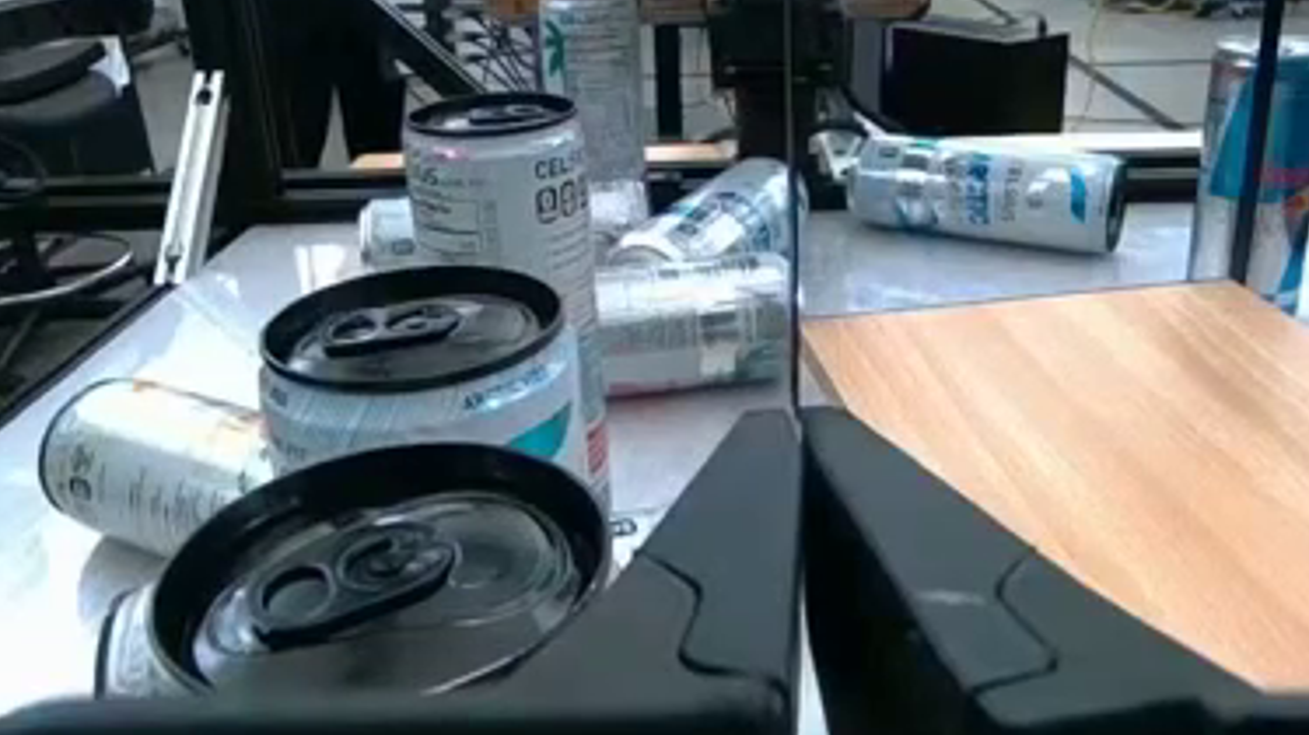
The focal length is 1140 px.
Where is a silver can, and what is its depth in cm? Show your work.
Location: (152, 453)
Edges: (133, 539), (178, 392)
Size in the image = sqrt((178 - 133)^2 + (539 - 392)^2) = 154 px
Physical size: about 5.2 cm
Depth = focal length * physical size / size in the image = 1140 * 5.2 / 154 = 38.5 cm
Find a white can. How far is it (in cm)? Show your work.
Location: (929, 187)
Edges: (854, 174), (1125, 208)
Size in the image = sqrt((1125 - 854)^2 + (208 - 174)^2) = 273 px
Physical size: about 15.8 cm
Depth = focal length * physical size / size in the image = 1140 * 15.8 / 273 = 66.0 cm
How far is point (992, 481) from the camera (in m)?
0.340
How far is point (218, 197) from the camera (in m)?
0.765
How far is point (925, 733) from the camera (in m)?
0.070
